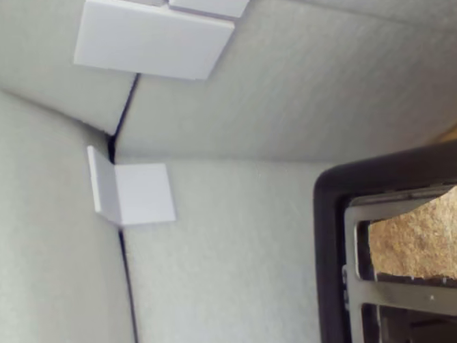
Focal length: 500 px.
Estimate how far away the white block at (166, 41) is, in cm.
43.1
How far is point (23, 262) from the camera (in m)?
0.402
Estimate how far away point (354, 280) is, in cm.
47.5
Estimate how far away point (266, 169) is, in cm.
68.3
